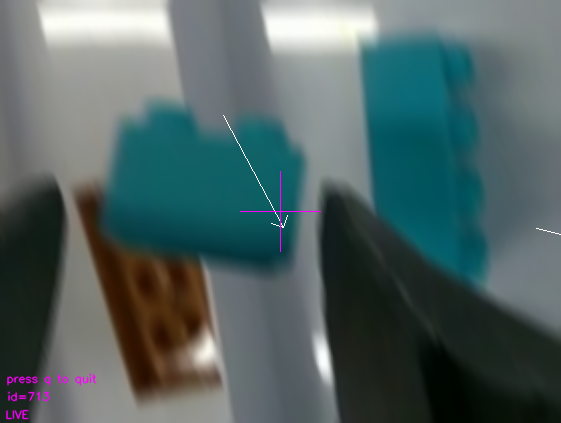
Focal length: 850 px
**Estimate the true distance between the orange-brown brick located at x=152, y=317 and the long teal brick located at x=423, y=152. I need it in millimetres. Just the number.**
97

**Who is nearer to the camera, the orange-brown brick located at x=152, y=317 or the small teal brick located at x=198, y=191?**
small teal brick

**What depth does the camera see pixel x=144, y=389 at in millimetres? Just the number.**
251

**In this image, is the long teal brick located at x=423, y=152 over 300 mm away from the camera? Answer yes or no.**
no

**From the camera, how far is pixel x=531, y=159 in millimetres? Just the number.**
221

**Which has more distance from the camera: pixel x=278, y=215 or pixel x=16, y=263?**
pixel x=278, y=215

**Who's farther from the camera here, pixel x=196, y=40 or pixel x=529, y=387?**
pixel x=196, y=40

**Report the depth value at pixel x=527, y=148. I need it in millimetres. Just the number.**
221

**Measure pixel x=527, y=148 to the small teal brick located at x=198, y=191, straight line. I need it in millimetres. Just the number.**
103

